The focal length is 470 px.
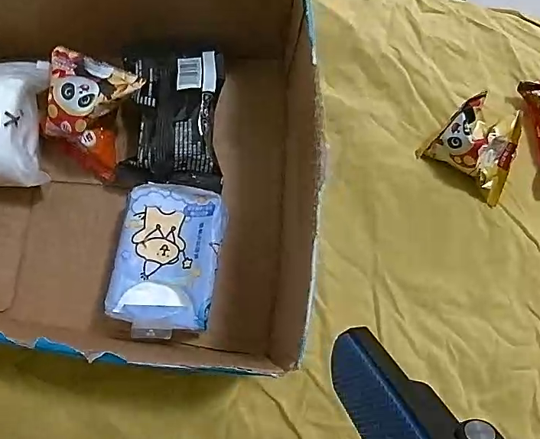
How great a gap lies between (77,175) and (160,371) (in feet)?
0.535

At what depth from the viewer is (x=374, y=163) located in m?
0.376

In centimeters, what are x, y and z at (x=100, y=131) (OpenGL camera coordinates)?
(-12.5, 6.6, -33.0)

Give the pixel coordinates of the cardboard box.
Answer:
[304,167]

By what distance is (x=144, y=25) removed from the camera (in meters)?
0.333

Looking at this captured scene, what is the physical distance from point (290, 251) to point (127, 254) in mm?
107

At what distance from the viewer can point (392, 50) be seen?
1.312ft

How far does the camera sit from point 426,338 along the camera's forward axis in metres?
0.344

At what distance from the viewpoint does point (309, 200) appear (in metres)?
0.257

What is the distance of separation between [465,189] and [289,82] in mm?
174

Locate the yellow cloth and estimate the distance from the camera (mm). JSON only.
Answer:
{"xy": [408, 327], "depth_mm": 345}

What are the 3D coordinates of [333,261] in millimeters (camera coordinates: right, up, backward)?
(49, -31, -352)

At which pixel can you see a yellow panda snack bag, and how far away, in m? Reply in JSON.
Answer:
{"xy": [473, 147], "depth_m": 0.348}

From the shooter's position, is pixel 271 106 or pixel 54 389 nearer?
pixel 54 389

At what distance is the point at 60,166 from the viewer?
34.2 centimetres

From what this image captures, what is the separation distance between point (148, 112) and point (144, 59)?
5.2 cm

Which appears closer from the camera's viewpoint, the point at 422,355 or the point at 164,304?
the point at 164,304

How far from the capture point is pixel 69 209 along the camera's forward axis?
0.336 meters

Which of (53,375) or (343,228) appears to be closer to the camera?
(53,375)

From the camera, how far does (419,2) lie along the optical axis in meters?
0.423
